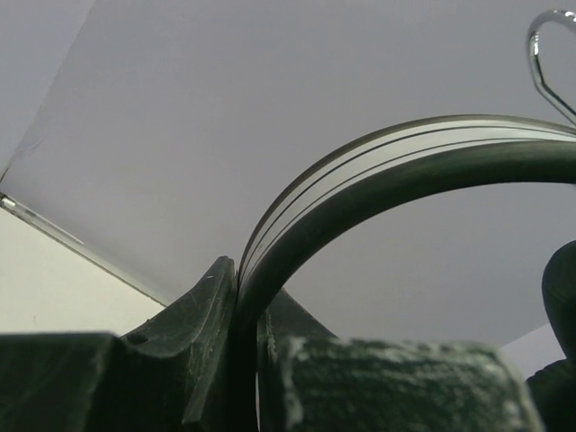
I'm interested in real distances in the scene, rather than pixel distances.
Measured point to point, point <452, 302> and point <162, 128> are 29.8 inches apart.
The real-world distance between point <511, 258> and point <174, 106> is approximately 29.3 inches.
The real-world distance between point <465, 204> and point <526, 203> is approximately 4.2 inches.
